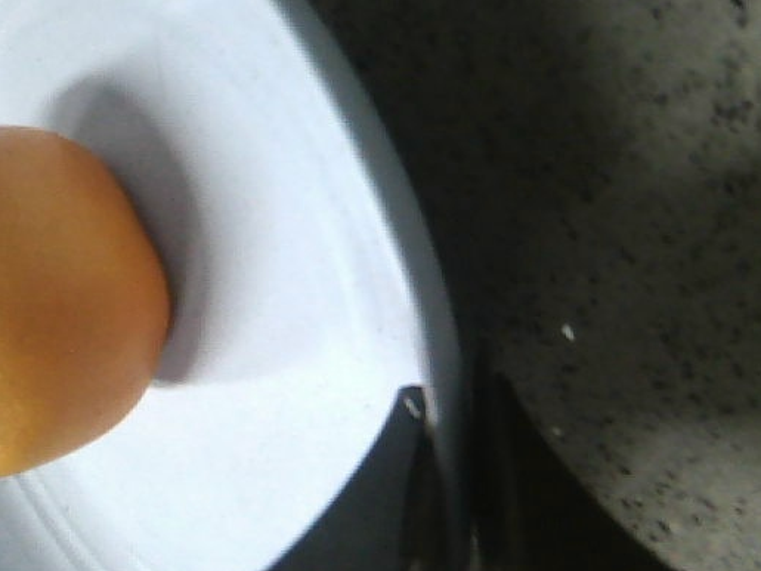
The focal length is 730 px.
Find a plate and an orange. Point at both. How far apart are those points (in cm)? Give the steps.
Plate: at (139, 31), depth ≈ 15.5 cm
Orange: at (70, 286), depth ≈ 14.4 cm
Offset across the image ≈ 5.4 cm
Depth offset = 15.5 - 14.4 = 1.1 cm
Straight-line distance = √(offset across the image² + depth offset²) = √(5.4² + 1.1²) = 5.5 cm
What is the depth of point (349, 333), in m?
0.141
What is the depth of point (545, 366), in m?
0.156
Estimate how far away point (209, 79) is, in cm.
14.8
